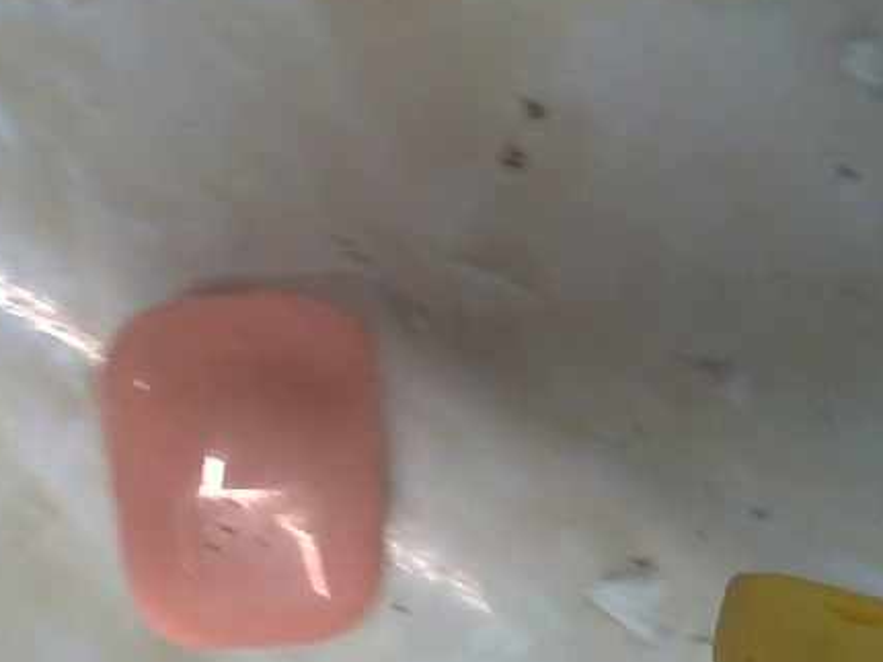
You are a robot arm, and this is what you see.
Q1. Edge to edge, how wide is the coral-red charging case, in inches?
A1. 1.9 in

